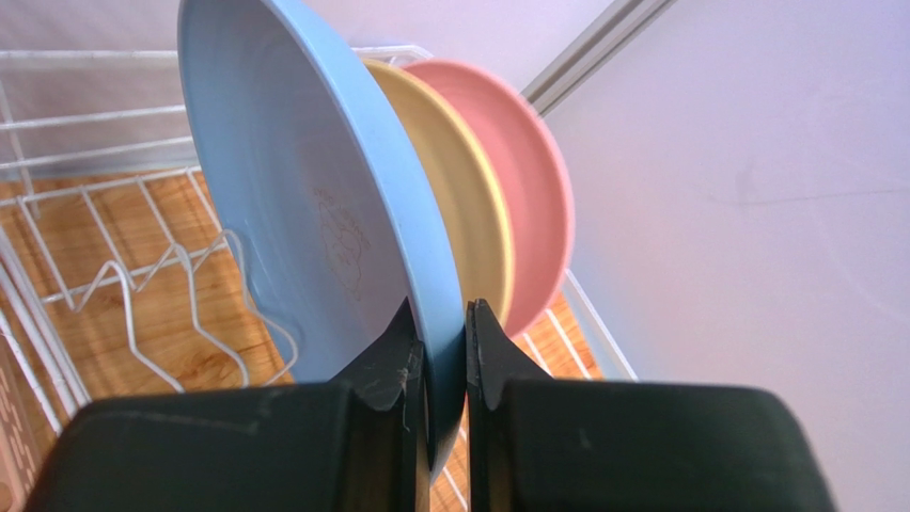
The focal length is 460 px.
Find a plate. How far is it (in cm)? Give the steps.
Position in the image: (506, 125)
Edges: (464, 64), (554, 297)
Size in the image = sqrt((554 - 464)^2 + (297 - 64)^2) = 250 px
Actual size ≈ 14.8 cm
Depth = focal length * actual size / size in the image = 460 * 14.8 / 250 = 27.2 cm
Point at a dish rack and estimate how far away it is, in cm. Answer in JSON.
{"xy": [51, 296], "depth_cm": 26.3}
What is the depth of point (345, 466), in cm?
3.7
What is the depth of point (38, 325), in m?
0.253
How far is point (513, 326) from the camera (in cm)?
27.5
